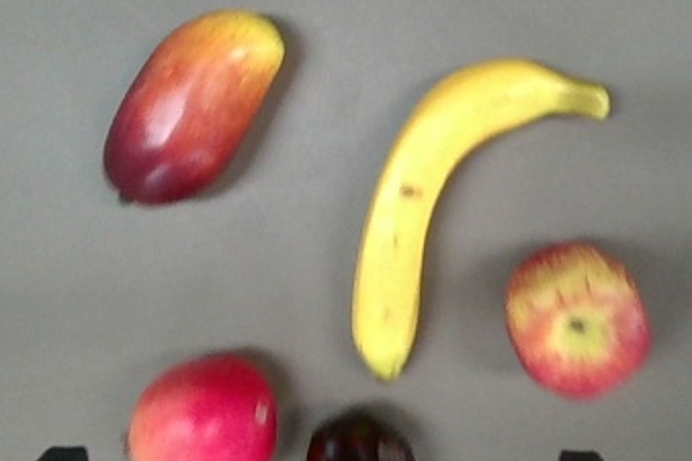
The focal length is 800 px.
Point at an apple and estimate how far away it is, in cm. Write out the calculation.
Position in the image: (578, 320)
Edge pixels: (542, 251), (611, 389)
Apparent size = √((611 − 542)² + (389 − 251)²) = 154 px
Actual size ≈ 7.3 cm
Depth = focal length × actual size ÷ apparent size = 800 × 7.3 ÷ 154 = 37.9 cm
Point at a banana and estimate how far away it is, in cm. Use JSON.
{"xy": [428, 203], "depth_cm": 40.4}
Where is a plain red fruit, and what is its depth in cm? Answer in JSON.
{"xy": [205, 427], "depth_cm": 40.6}
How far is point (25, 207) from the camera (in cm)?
47.6
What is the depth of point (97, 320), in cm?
47.6
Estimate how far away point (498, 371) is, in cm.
44.2
